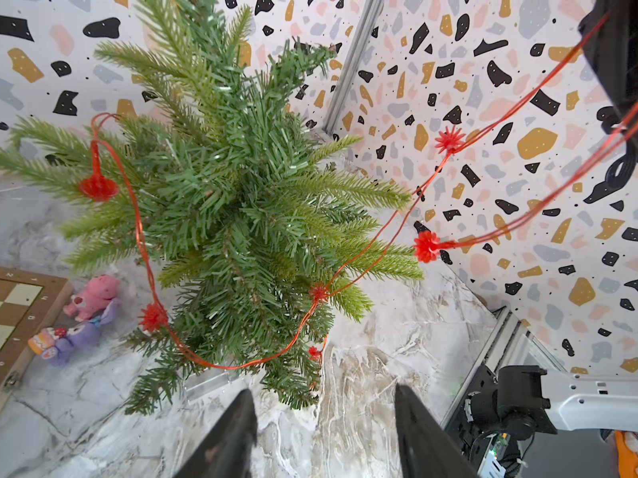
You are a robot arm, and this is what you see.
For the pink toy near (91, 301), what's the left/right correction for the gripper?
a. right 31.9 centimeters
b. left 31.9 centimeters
b. left 31.9 centimeters

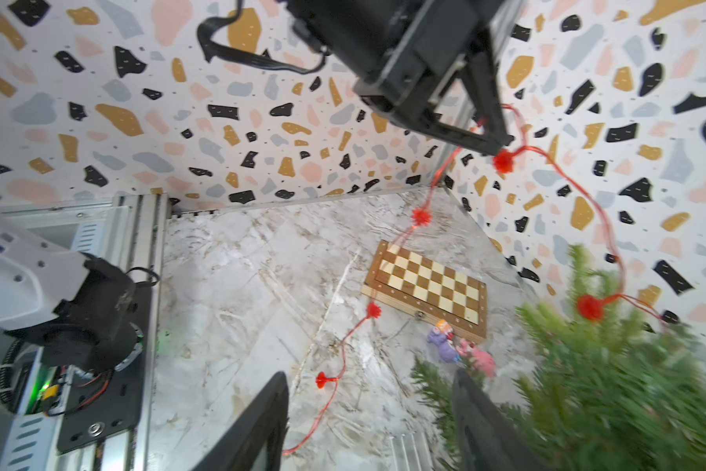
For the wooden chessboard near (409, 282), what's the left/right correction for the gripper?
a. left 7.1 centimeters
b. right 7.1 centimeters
b. right 7.1 centimeters

